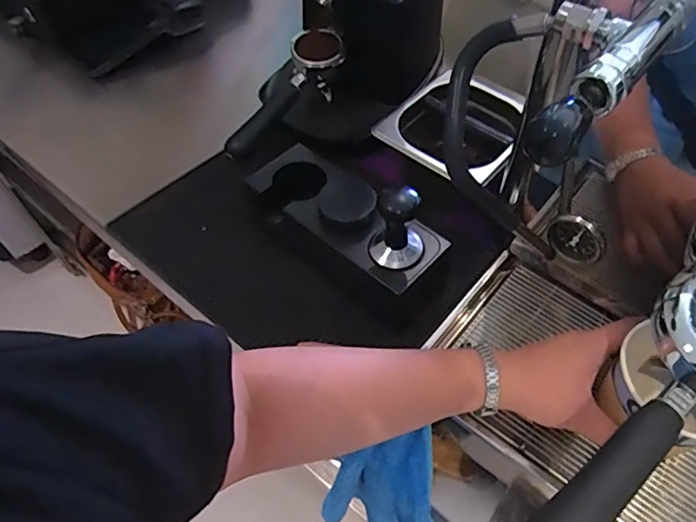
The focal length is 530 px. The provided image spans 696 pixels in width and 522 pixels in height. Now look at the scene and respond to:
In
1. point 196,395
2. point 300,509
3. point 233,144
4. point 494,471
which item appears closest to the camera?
point 196,395

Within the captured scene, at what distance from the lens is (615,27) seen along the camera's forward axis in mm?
277

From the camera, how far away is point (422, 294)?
634 millimetres

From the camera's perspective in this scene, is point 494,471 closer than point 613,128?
Yes

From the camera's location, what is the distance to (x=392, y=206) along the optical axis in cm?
51.5

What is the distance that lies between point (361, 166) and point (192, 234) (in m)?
0.24

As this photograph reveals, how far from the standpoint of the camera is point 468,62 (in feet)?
1.15

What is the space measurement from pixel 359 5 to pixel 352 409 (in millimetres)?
543

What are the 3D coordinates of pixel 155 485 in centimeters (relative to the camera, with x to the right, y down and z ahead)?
(-8.1, 9.6, 23.9)

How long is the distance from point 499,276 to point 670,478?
0.23 metres

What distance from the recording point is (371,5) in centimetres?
68.8

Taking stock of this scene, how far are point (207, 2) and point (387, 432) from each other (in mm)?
975

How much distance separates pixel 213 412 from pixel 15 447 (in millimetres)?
91

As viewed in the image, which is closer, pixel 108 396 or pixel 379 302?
pixel 108 396

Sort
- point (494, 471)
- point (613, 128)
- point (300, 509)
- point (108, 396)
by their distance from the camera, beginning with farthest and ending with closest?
point (300, 509), point (613, 128), point (494, 471), point (108, 396)

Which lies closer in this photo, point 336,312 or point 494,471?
point 494,471

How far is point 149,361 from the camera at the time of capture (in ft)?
0.81

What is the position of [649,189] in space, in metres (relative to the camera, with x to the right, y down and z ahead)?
(0.304, -0.072, 0.503)

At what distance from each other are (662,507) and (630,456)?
187 millimetres

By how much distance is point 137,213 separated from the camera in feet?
2.39

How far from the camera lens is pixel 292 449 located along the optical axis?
35.5 cm

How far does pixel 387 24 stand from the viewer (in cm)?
70.0

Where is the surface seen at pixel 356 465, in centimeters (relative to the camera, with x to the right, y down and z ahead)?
(1.0, 19.8, 51.5)
